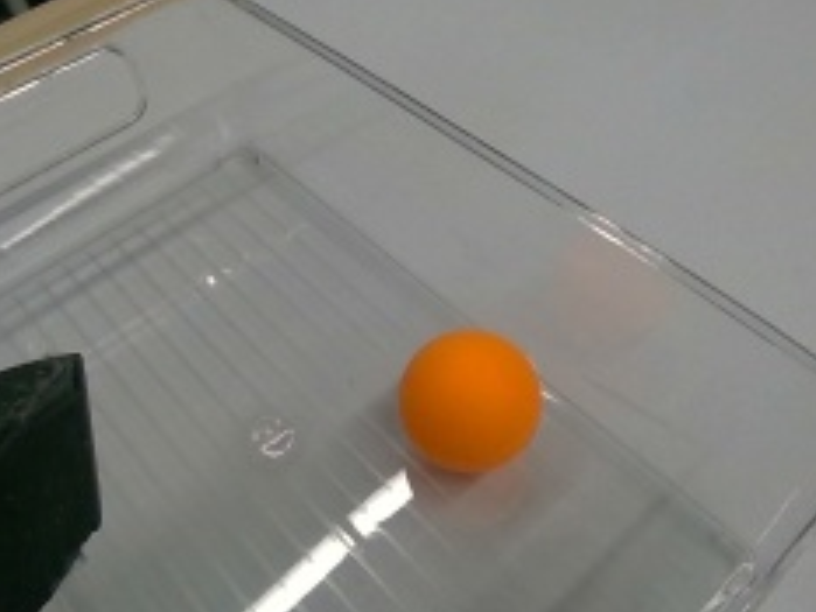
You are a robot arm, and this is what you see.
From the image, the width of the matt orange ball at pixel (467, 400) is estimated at 4.0 centimeters.
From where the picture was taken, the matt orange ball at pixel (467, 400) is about 20.2 centimeters away.
